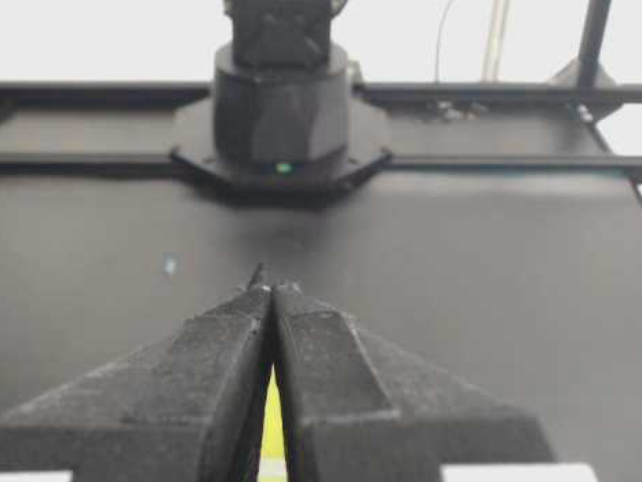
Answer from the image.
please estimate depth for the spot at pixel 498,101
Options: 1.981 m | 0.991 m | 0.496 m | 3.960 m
0.991 m

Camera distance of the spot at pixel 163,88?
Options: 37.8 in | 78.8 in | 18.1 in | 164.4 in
37.8 in

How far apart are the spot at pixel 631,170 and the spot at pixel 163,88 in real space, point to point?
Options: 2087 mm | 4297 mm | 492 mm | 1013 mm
492 mm

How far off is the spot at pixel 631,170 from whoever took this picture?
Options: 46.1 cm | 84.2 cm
84.2 cm

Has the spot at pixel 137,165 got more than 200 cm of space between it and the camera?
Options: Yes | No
No

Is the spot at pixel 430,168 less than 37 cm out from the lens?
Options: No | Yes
No

